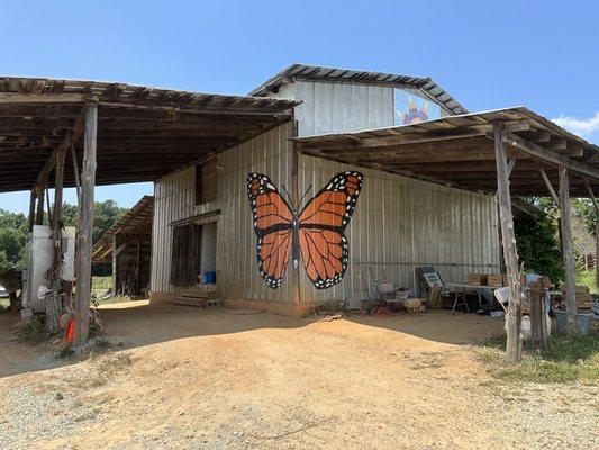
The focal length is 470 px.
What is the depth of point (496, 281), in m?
9.96
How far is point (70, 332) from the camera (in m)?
6.44
